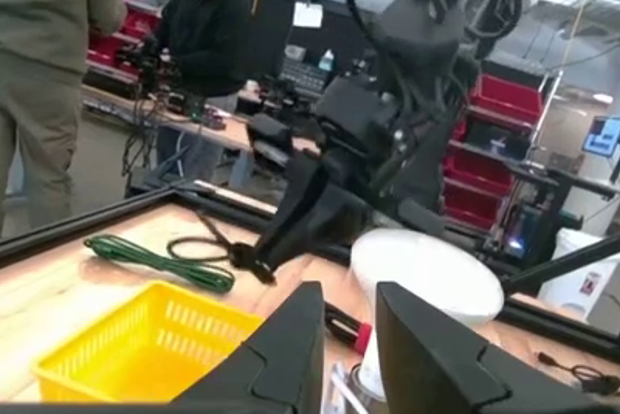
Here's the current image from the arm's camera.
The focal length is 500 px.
the yellow basket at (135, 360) lateral offset from jaws ... Left 14.4cm
remaining TCP advance to the yellow basket ... 23.1cm
the yellow basket vertical alignment error from the tool axis, hand camera ... Down 17.9cm
